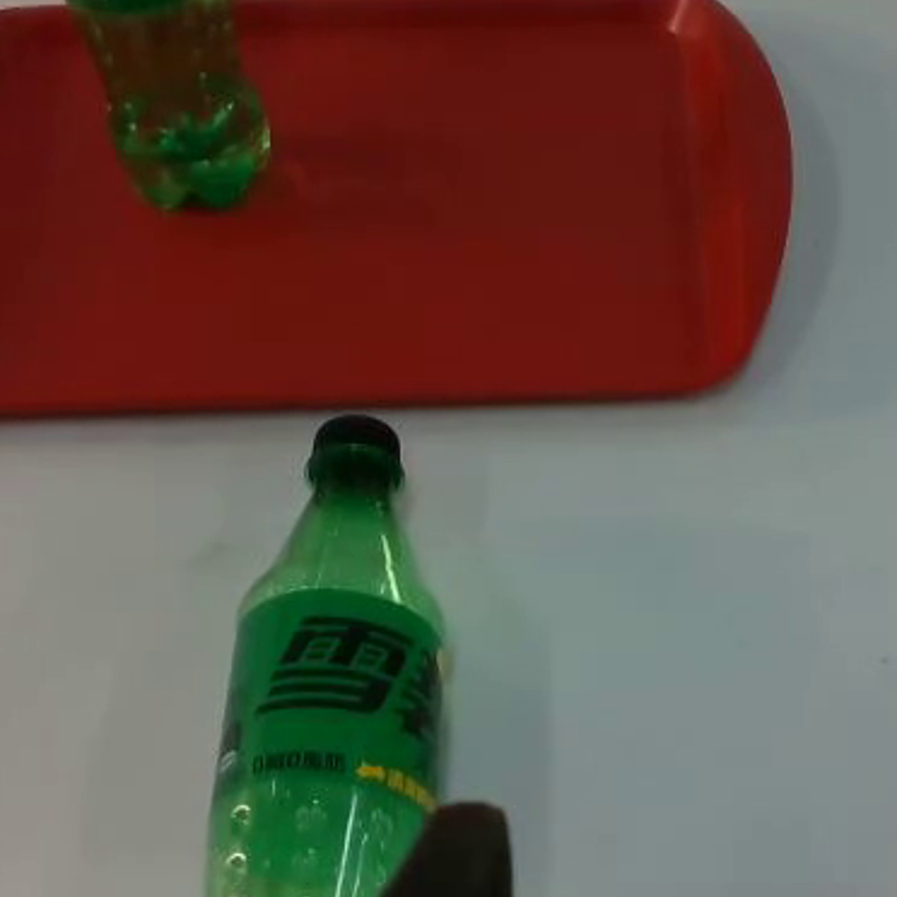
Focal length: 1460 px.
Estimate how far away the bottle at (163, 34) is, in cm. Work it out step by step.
Physical size ≈ 5.3 cm
Edge pixels: (93, 52), (231, 18)
Apparent size = √((231 − 93)² + (52 − 18)²) = 142 px
Depth = focal length × physical size ÷ apparent size = 1460 × 5.3 ÷ 142 = 54.5 cm
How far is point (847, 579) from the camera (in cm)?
47.7
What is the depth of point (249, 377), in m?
0.547
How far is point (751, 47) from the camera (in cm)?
63.5
